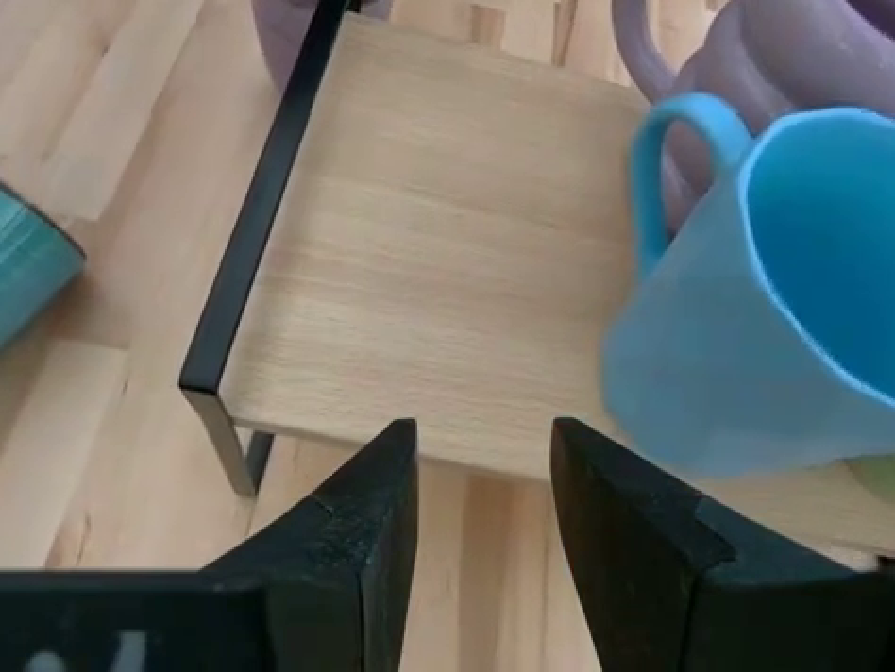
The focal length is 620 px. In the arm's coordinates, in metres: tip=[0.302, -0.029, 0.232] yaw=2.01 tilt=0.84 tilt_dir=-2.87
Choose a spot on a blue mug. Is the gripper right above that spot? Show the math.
Blue mug: at (839, 376)
Spot straight below the gripper: (373, 572)
Error right in the picture ≈ 0.078 m
Error up in the picture ≈ 0.018 m
Picture right, in the arm's axes = (cos(yaw), sin(yaw)) = (cos(2.01), sin(2.01)) = (-0.425, 0.905)
Picture up, in the arm's axes = (-sin(yaw), cos(yaw)) = (-0.905, -0.425)
Move = error right × picture right + error up × picture up = 0.078 × (-0.425, 0.905) + 0.018 × (-0.905, -0.425) = (-0.049, 0.063) m
Goal = tip + move = (0.302, -0.029) + (-0.049, 0.063) = (0.253, 0.034) m
Length of the move = √((-0.049)² + 0.063²) = 0.080 m
Lined up (within 0.02 m)? 0.080 ≥ 0.02, so no
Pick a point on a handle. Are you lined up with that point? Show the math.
Handle: at (705, 112)
Spot straight below the gripper: (373, 572)
Error right in the picture ≈ 0.071 m
Error up in the picture ≈ 0.104 m
Picture right, in the arm's axes = (cos(yaw), sin(yaw)) = (cos(2.01), sin(2.01)) = (-0.425, 0.905)
Picture up, in the arm's axes = (-sin(yaw), cos(yaw)) = (-0.905, -0.425)
Move = error right × picture right + error up × picture up = 0.071 × (-0.425, 0.905) + 0.104 × (-0.905, -0.425) = (-0.124, 0.020) m
Goal = tip + move = (0.302, -0.029) + (-0.124, 0.020) = (0.178, -0.009) m
Length of the move = √((-0.124)² + 0.020²) = 0.126 m
Lined up (within 0.02 m)? 0.126 ≥ 0.02, so no
